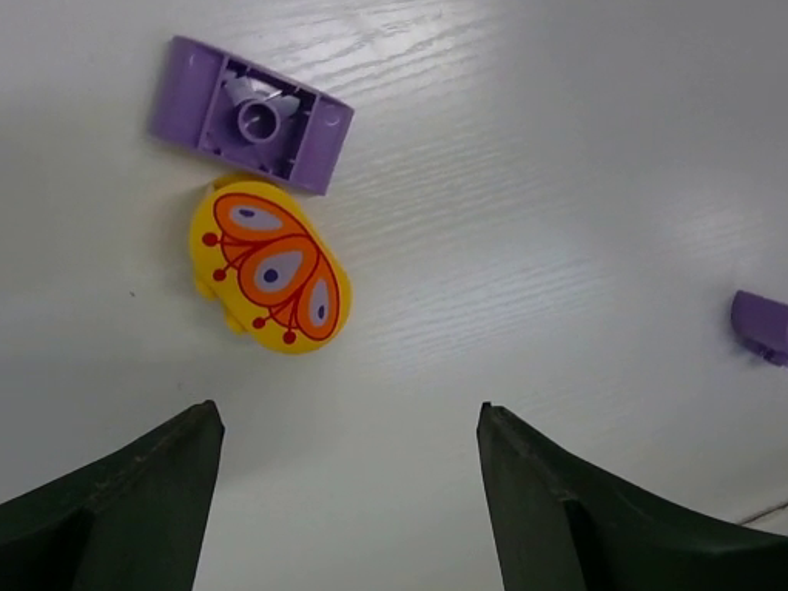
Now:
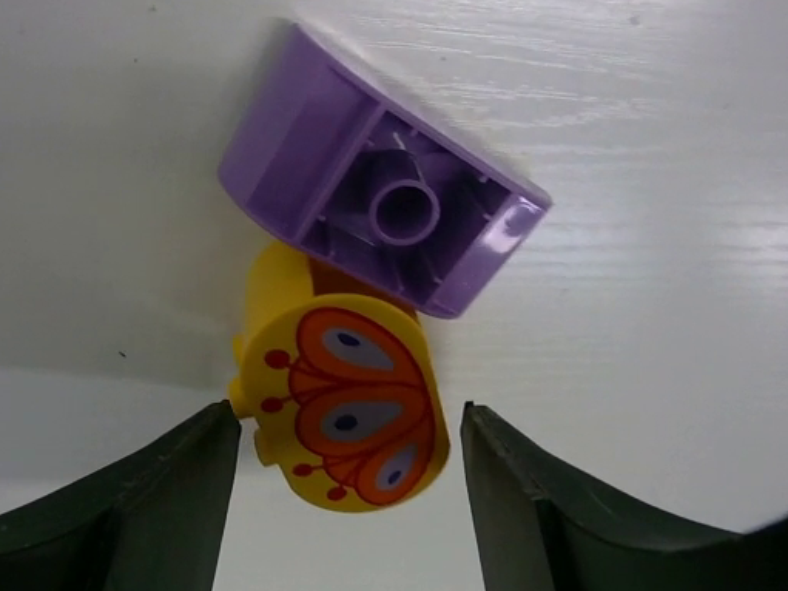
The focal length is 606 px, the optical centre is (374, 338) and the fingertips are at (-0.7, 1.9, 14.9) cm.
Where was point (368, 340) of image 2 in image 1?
[259, 210]
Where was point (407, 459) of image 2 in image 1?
[324, 293]
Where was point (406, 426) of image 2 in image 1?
[311, 267]
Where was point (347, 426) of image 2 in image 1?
[273, 278]
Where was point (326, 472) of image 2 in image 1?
[274, 320]
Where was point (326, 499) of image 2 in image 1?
[284, 344]
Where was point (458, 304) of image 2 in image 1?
[318, 180]
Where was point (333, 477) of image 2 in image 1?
[281, 323]
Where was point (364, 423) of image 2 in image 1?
[283, 272]
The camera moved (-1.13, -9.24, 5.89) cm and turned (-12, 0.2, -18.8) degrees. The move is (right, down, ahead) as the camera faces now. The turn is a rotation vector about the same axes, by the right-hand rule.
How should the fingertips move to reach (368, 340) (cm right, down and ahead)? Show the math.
In image 1: (259, 210)
Lens distortion: small
Without the rotation = (259, 210) rotated by (12, -0.2, 18.8) degrees = (321, 37)
Disparity in y = 37 - 340 = -303 px
Pixels from centre = 37 - 338 = -301 px
Depth = (focal length * move down - pixels from centre * move ahead) / disparity = (606 * (-9.24) - (-301) * 5.89) / (-303) = (-5599.44 - (-1772.89)) / (-303) = -3826.55 / (-303) = 12.6 cm
Right of the camera = (x - centre x) * depth / focal length = (368 - 374) * 12.6 / 606 = -0.1 cm
Down from the camera = (y - centre y) * depth / focal length = (340 - 338) * 12.6 / 606 = 0.0 cm
Offset = (right, down, depth) - fingertips = (-0.1, 0.0, 12.6) - (-0.7, 1.9, 14.9) = (0.6, -1.9, -2.3) cm
If I closed now, would that point be between the fingertips? no
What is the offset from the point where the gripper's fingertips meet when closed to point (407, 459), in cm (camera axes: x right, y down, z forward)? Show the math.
In image 1: (324, 293)
Lens distortion: small
Without the rotation = (324, 293) rotated by (12, -0.2, 18.8) degrees = (359, 149)
Disparity in y = 149 - 459 = -310 px
Pixels from centre = 149 - 338 = -189 px
Depth = (focal length * move down - pixels from centre * move ahead) / disparity = (606 * (-9.24) - (-189) * 5.89) / (-310) = (-5599.44 - (-1113.21)) / (-310) = -4486.23 / (-310) = 14.5 cm
Right of the camera = (x - centre x) * depth / focal length = (407 - 374) * 14.5 / 606 = 0.8 cm
Down from the camera = (y - centre y) * depth / focal length = (459 - 338) * 14.5 / 606 = 2.9 cm
Offset = (right, down, depth) - fingertips = (0.8, 2.9, 14.5) - (-0.7, 1.9, 14.9) = (1.5, 1.0, -0.4) cm
If I closed now, would that point be between the fingertips? yes
